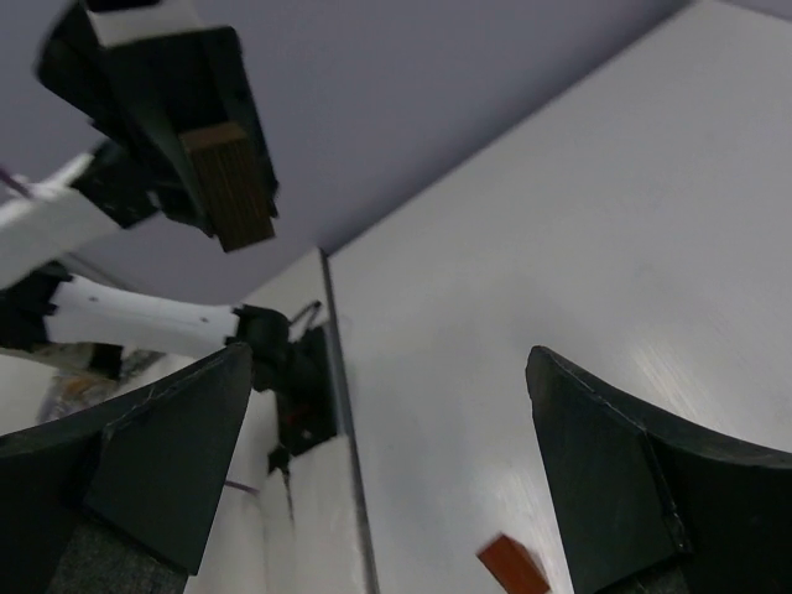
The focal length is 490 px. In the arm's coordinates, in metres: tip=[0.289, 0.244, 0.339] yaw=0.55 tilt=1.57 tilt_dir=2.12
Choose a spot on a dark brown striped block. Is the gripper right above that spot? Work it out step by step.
Dark brown striped block: pixel (220, 151)
Where the gripper would land: (640, 560)
Gap right in the image ≈ -0.081 m
Gap up in the image ≈ 0.130 m
Image right, in the arm's axes = (cos(yaw), sin(yaw)) = (cos(0.55), sin(0.55)) = (0.853, 0.523)
Image up, in the arm's axes = (-sin(yaw), cos(yaw)) = (-0.523, 0.853)
Move = gap right × image right + gap up × image up = -0.081 × (0.853, 0.523) + 0.130 × (-0.523, 0.853) = (-0.137, 0.069) m
New position = tip + move = (0.289, 0.244) + (-0.137, 0.069) = (0.152, 0.313) m
Length of the move = √((-0.137)² + 0.069²) = 0.153 m
Lined up (within 0.02 m)? 0.153 ≥ 0.02, so no
